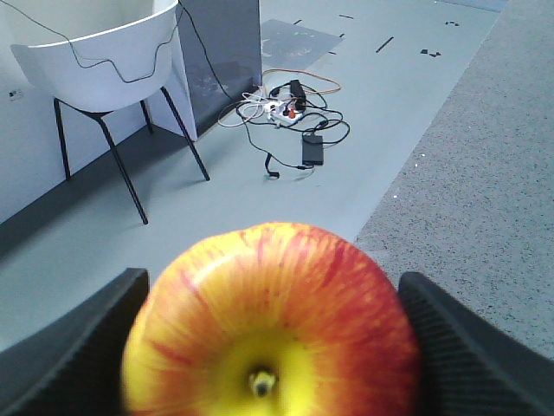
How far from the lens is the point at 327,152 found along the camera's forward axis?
2.096 m

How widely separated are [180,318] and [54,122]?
197.0 cm

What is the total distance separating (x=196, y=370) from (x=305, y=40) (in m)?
3.139

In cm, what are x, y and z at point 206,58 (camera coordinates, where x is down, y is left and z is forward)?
(-65.4, 32.7, 204.7)

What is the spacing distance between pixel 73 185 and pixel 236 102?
965mm

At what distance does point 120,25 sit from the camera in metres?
1.875

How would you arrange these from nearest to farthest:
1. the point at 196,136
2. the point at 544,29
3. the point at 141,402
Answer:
the point at 141,402
the point at 544,29
the point at 196,136

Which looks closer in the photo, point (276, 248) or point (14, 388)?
point (14, 388)

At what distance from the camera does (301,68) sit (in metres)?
2.714

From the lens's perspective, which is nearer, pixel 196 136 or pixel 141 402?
pixel 141 402

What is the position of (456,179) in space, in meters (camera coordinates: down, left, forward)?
(-0.024, -0.290, 0.684)

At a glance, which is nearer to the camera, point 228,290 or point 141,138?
point 228,290

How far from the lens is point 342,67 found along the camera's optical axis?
8.933 ft

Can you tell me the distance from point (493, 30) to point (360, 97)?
139.7cm

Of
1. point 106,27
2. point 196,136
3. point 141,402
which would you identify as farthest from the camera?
point 196,136

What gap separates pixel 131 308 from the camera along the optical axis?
103 millimetres

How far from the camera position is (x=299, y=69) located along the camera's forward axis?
2.714 m

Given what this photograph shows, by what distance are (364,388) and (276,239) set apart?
3.6cm

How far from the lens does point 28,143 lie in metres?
1.745

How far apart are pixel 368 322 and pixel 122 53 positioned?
147.1 cm

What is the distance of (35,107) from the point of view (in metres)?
1.709

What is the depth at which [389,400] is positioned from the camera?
0.086 m

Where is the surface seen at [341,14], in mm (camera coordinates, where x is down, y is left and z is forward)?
(-1408, -519, 3338)
